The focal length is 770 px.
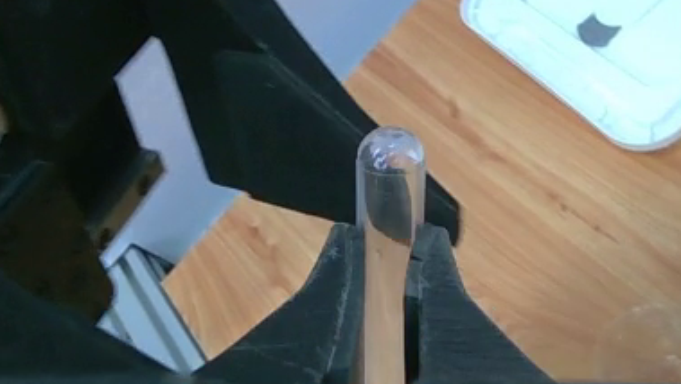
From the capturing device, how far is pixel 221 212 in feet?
2.324

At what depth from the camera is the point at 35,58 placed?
16.2 centimetres

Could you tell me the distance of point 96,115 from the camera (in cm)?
20.5

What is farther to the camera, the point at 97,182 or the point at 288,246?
the point at 288,246

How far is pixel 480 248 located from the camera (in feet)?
1.640

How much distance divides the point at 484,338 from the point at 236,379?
0.029 metres

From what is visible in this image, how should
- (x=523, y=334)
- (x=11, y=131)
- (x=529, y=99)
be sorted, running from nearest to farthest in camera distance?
1. (x=11, y=131)
2. (x=523, y=334)
3. (x=529, y=99)

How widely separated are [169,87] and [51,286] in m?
0.467

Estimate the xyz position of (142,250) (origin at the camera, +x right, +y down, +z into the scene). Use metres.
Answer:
(-0.168, 0.049, 0.692)

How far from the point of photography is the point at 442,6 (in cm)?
61.6

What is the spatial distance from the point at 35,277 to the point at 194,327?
44.4 cm

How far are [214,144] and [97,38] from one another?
47mm

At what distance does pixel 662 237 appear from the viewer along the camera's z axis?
43.5 centimetres

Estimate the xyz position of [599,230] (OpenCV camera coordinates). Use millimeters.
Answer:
(158, 24, 459)

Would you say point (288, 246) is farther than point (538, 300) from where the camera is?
Yes

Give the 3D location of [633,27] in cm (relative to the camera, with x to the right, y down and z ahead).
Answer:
(19.9, -11.2, 50.3)

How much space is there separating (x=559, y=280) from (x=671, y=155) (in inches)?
4.05

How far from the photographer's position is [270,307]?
577mm

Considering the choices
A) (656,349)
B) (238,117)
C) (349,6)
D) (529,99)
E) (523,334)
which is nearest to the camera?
(238,117)

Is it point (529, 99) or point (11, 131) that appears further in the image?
point (529, 99)

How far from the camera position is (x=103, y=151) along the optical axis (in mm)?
209

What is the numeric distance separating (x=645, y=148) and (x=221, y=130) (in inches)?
12.89

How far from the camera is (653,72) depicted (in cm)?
47.9
